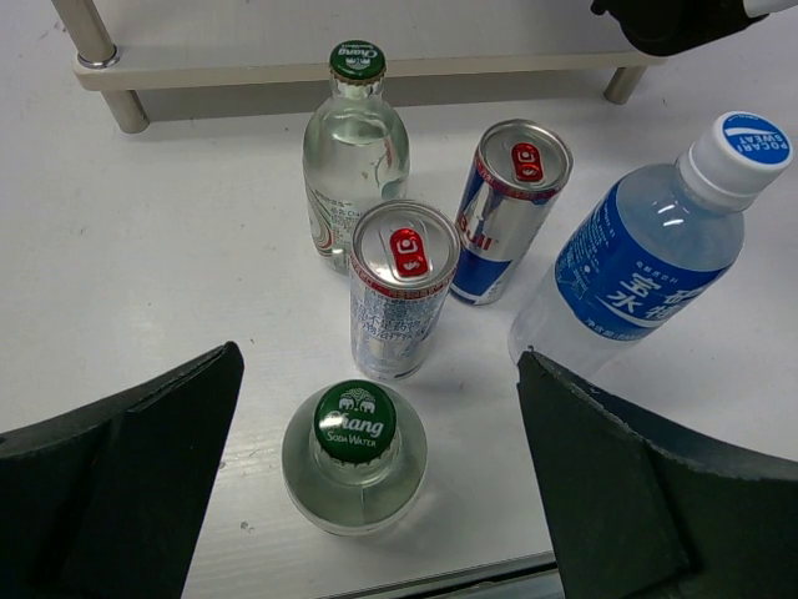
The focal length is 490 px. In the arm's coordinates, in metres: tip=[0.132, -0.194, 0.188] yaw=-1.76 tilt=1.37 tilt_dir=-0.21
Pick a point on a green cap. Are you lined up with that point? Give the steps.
Green cap: at (355, 414)
Spot straight below the gripper: (374, 377)
Offset right in the image ≈ -0.006 m
Offset up in the image ≈ -0.013 m
Image right, in the arm's axes = (cos(yaw), sin(yaw)) = (cos(-1.76), sin(-1.76)) = (-0.188, -0.982)
Image up, in the arm's axes = (-sin(yaw), cos(yaw)) = (0.982, -0.188)
Move = offset right × image right + offset up × image up = -0.006 × (-0.188, -0.982) + (-0.013) × (0.982, -0.188) = (-0.012, 0.008) m
Goal = tip + move = (0.132, -0.194) + (-0.012, 0.008) = (0.120, -0.186) m
Length of the move = √((-0.012)² + 0.008²) = 0.014 m
Lined up (within 0.02 m)? 0.014 < 0.02, so yes
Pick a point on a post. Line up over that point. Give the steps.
Post: at (97, 53)
Spot straight below the gripper: (374, 377)
Offset right in the image ≈ -0.207 m
Offset up in the image ≈ 0.271 m
Image right, in the arm's axes = (cos(yaw), sin(yaw)) = (cos(-1.76), sin(-1.76)) = (-0.188, -0.982)
Image up, in the arm's axes = (-sin(yaw), cos(yaw)) = (0.982, -0.188)
Move = offset right × image right + offset up × image up = -0.207 × (-0.188, -0.982) + 0.271 × (0.982, -0.188) = (0.305, 0.152) m
Goal = tip + move = (0.132, -0.194) + (0.305, 0.152) = (0.437, -0.042) m
Length of the move = √(0.305² + 0.152²) = 0.341 m
Lined up already (within 0.02 m)? 0.341 ≥ 0.02, so no
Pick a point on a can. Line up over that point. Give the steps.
Can: at (521, 165)
Spot straight below the gripper: (374, 377)
Offset right in the image ≈ 0.076 m
Offset up in the image ≈ 0.132 m
Image right, in the arm's axes = (cos(yaw), sin(yaw)) = (cos(-1.76), sin(-1.76)) = (-0.188, -0.982)
Image up, in the arm's axes = (-sin(yaw), cos(yaw)) = (0.982, -0.188)
Move = offset right × image right + offset up × image up = 0.076 × (-0.188, -0.982) + 0.132 × (0.982, -0.188) = (0.115, -0.099) m
Goal = tip + move = (0.132, -0.194) + (0.115, -0.099) = (0.247, -0.293) m
Length of the move = √(0.115² + (-0.099)²) = 0.152 m
Lined up already (within 0.02 m)? 0.152 ≥ 0.02, so no
